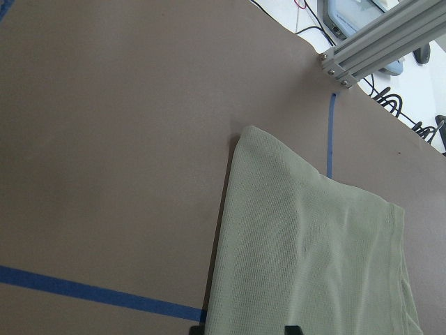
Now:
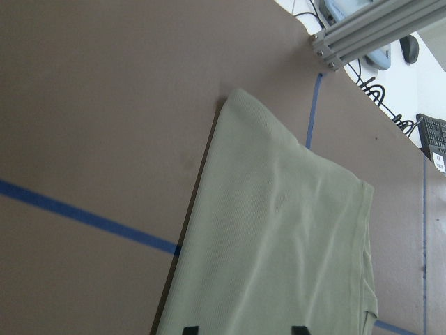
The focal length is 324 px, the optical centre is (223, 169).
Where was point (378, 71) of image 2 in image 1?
[391, 77]
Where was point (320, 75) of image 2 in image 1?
[334, 95]
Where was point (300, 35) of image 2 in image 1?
[309, 56]
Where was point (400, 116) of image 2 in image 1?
[420, 123]
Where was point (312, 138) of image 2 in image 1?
[333, 165]
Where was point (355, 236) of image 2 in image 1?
[391, 265]
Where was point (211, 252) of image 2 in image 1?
[239, 314]
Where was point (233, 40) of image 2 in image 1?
[239, 73]
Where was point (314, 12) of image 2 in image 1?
[319, 26]
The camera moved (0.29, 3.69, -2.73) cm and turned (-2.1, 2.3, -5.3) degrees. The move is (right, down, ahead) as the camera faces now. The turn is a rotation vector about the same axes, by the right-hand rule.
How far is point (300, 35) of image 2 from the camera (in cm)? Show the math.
In image 1: (309, 56)
Lens distortion: small
Without the rotation = (309, 56) rotated by (2.1, -2.3, 5.3) degrees = (307, 52)
Disparity in y = 52 − 35 = 17 px
Pixels from centre = 52 − 169 = -117 px
Depth = (focal length × move down − pixels from centre × move ahead) ÷ disparity = (324 × 3.69 − (-117) × (-2.73)) ÷ 17 = (1195.56 − 319.41) ÷ 17 = 876.15 ÷ 17 = 51.5 cm
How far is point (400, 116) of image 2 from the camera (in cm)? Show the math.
In image 1: (420, 123)
Lens distortion: small
Without the rotation = (420, 123) rotated by (2.1, -2.3, 5.3) degrees = (407, 130)
Disparity in y = 130 − 116 = 14 px
Pixels from centre = 130 − 169 = -39 px
Depth = (focal length × move down − pixels from centre × move ahead) ÷ disparity = (324 × 3.69 − (-39) × (-2.73)) ÷ 14 = (1195.56 − 106.47) ÷ 14 = 1089.09 ÷ 14 = 77.8 cm
